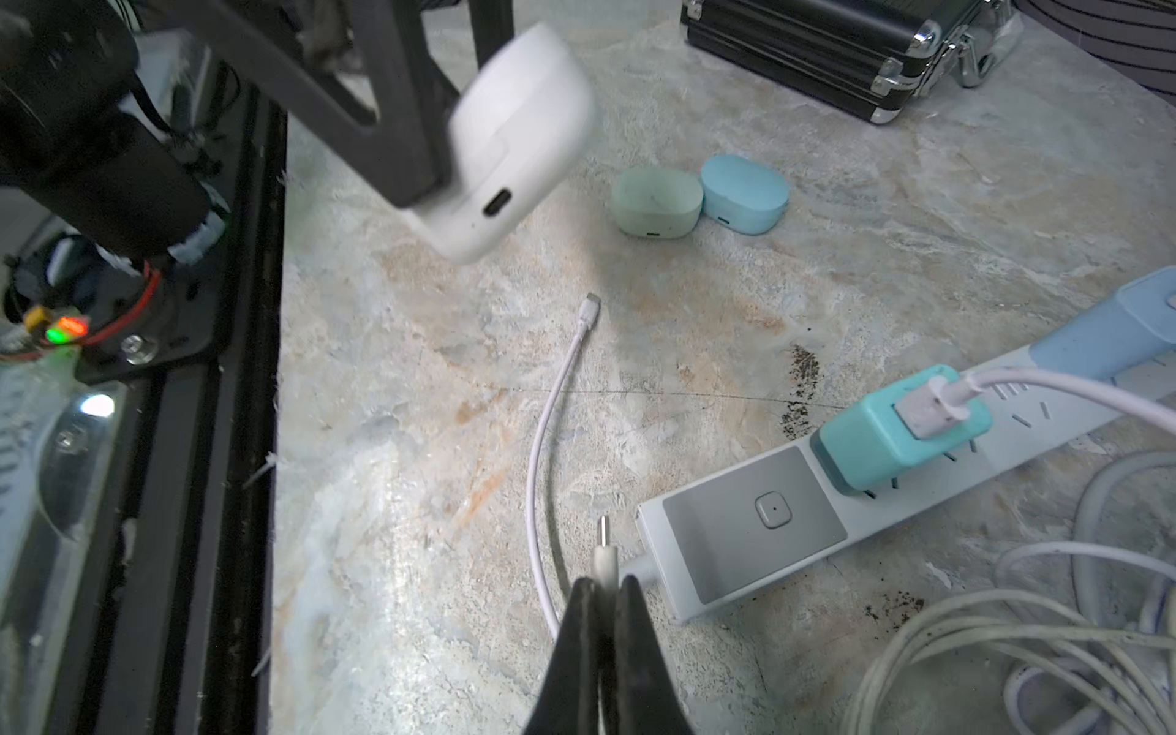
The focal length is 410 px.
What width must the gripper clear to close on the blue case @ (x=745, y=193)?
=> approx. 5.6 cm
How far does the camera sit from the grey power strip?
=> approx. 16.8 cm
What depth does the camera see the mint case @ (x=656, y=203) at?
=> approx. 26.1 cm
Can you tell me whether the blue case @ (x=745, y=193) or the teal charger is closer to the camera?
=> the teal charger
